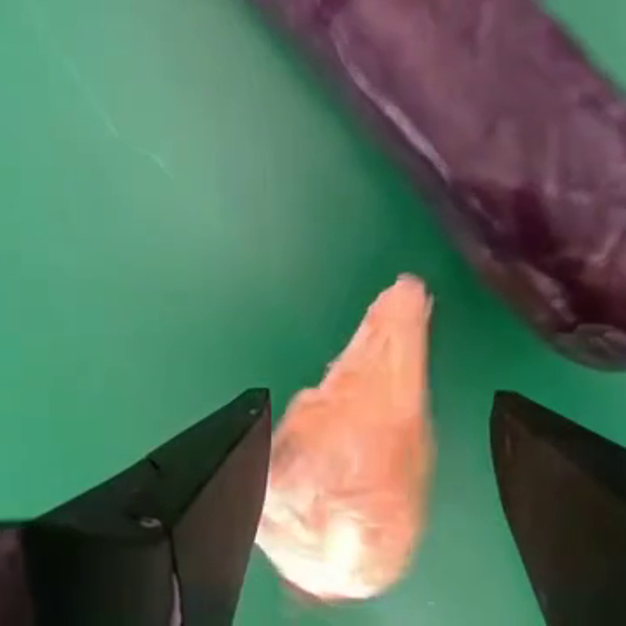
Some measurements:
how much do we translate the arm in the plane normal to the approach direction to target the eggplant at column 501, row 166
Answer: Right 18mm / up 47mm.
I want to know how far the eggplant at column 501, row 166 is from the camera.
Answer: 94mm.
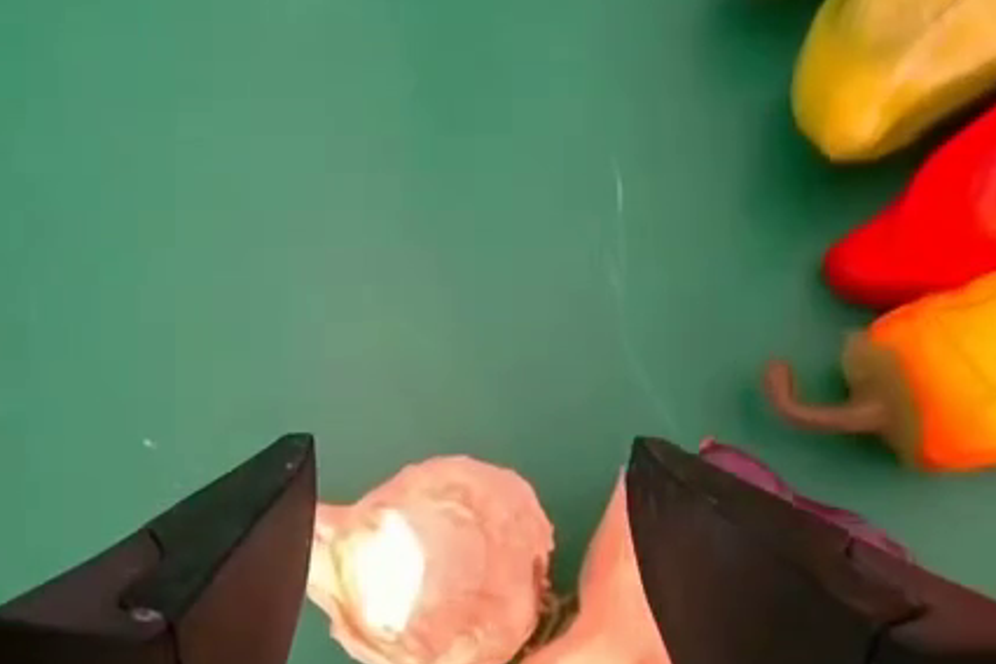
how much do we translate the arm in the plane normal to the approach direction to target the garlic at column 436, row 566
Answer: Left 5mm / down 23mm.
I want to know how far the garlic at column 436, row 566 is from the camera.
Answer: 126mm.
